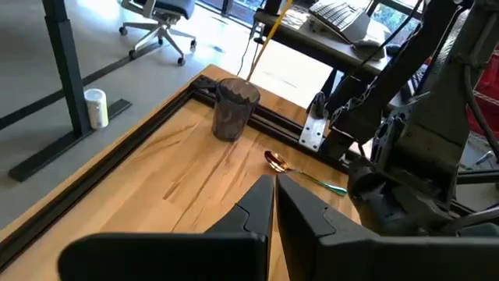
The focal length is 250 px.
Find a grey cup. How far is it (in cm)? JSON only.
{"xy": [233, 109], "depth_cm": 49.8}
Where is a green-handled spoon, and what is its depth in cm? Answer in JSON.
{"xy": [300, 173], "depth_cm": 55.0}
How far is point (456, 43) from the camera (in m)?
0.264
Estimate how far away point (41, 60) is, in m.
1.787
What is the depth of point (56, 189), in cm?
37.3
